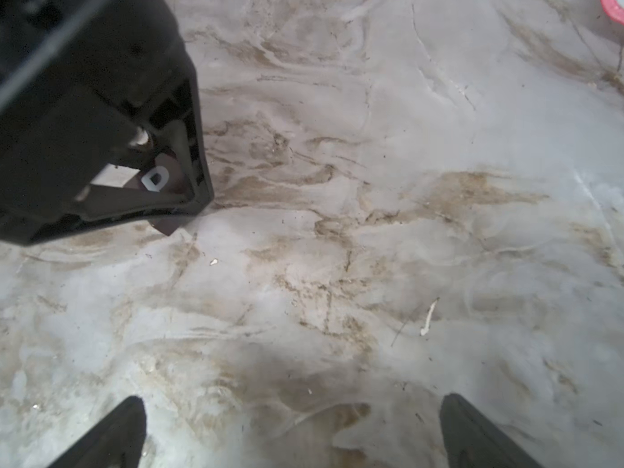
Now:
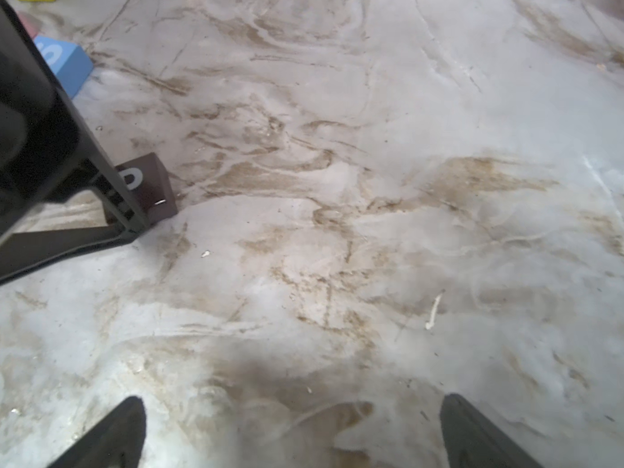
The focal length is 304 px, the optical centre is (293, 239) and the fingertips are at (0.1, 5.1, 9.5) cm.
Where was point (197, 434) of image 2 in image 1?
[204, 431]
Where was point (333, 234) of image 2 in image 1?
[333, 244]
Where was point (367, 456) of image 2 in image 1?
[364, 455]
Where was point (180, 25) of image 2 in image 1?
[191, 47]
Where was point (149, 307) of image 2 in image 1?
[160, 311]
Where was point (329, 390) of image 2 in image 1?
[329, 391]
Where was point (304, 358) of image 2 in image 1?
[305, 361]
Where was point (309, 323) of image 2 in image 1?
[310, 327]
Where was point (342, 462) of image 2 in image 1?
[340, 460]
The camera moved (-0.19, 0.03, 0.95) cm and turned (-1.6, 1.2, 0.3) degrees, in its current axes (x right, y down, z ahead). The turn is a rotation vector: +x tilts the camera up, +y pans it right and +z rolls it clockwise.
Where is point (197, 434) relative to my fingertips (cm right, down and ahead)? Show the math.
Match in image 1: (204, 431)
Lens distortion: small
Without the rotation = (204, 431) rotated by (1.6, -1.2, -0.3) degrees = (200, 421)
Parallax in y = 421 - 434 = -13 px
Pixels from centre = 421 - 239 = 182 px
Depth = (focal length * move down - pixels from centre * move ahead) / parallax = (304 * 0.03 - 182 * 0.95) / (-13) = (9.12 - 172.9) / (-13) = -163.78 / (-13) = 12.6 cm
Right of the camera: about -4.0 cm
Down from the camera: about 7.6 cm
Offset = (right, down, depth) - fingertips = (-4.0, 7.6, 12.6) - (0.1, 5.1, 9.5) = (-4.1, 2.5, 3.1) cm
Would the fingertips close on that exact spot? no
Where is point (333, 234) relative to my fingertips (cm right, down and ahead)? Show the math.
Match in image 1: (333, 244)
Lens distortion: small
Without the rotation = (333, 244) rotated by (1.6, -1.2, -0.3) degrees = (327, 235)
Parallax in x = 327 - 333 = -6 px, too small to triangulate
Depth: about 15.2 cm
Right of the camera = (x - centre x) * depth / focal length = (333 - 293) * 15.2 / 304 = 2.0 cm
Down from the camera = (y - centre y) * depth / focal length = (234 - 239) * 15.2 / 304 = -0.2 cm
Offset = (right, down, depth) - fingertips = (2.0, -0.2, 15.2) - (0.1, 5.1, 9.5) = (1.9, -5.3, 5.7) cm
Would the fingertips close on that exact spot? no
